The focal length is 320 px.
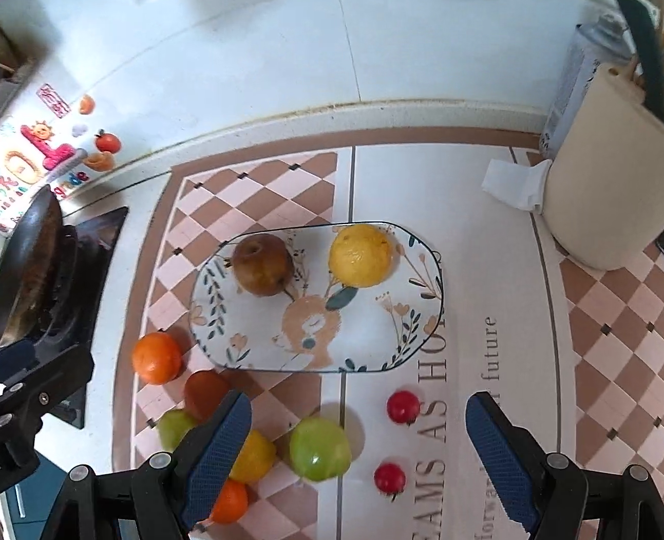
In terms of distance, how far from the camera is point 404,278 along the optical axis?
324 mm

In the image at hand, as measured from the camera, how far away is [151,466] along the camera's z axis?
0.211 feet

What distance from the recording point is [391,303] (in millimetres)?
317

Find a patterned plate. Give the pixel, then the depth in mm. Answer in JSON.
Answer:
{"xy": [360, 341], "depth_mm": 306}

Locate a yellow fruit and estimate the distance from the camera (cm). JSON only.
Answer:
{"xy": [361, 255], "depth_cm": 28.5}

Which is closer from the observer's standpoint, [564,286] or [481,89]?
[564,286]

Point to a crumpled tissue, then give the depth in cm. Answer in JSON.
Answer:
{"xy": [514, 185], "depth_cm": 34.3}

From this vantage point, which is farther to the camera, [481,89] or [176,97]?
[176,97]

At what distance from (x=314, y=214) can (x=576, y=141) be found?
0.318m

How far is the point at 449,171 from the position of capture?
38.3cm

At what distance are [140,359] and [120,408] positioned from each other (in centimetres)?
12.4

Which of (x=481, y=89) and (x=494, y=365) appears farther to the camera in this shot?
(x=481, y=89)

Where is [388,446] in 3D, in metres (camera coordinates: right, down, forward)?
(0.052, 0.167, 0.266)

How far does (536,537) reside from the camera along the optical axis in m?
0.036

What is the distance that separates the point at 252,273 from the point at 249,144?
10.69 inches

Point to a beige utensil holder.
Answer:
(622,182)

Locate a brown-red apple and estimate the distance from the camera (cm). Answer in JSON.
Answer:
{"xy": [263, 264], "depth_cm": 30.9}

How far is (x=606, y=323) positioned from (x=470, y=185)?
0.789ft

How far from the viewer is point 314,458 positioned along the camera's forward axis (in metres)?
0.234

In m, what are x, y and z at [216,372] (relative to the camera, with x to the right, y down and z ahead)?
(-0.124, 0.105, 0.308)

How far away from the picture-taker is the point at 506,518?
0.667 ft

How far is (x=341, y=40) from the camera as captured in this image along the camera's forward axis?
0.316 m
